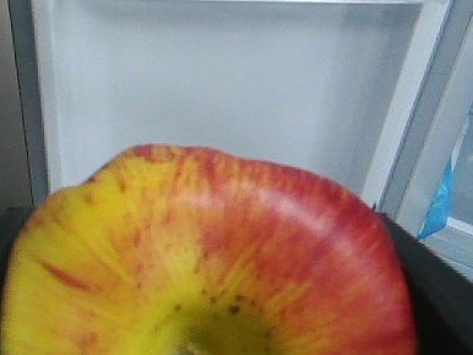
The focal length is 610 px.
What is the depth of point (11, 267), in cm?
9.1
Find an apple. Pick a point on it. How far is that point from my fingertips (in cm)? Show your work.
Where the fingertips would meet: pixel (197, 260), depth ≈ 12.0 cm
Apple: pixel (199, 280), depth ≈ 8.5 cm
Ahead = object depth - fingertip depth = 8.5 - 12.0 = -3.5 cm
Right of the fingertips ≈ 0.0 cm
Down from the fingertips ≈ -0.6 cm
Distance = √(ahead² + right² + down²) = √((-3.5)² + 0.0² + (-0.6)²) = 3.6 cm
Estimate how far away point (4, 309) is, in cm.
8.8
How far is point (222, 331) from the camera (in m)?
0.089
